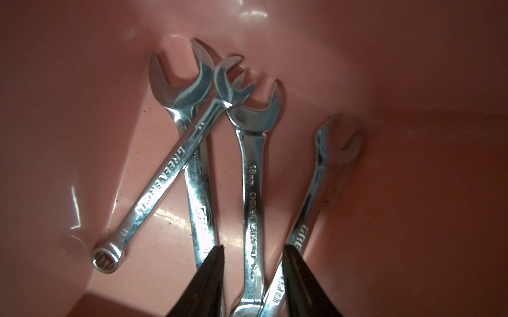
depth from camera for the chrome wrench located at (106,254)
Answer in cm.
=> About 11.6 centimetres
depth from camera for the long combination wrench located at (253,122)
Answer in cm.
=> About 10.6 centimetres
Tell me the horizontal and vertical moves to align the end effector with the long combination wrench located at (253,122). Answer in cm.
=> Right 0.0 centimetres, up 5.7 centimetres
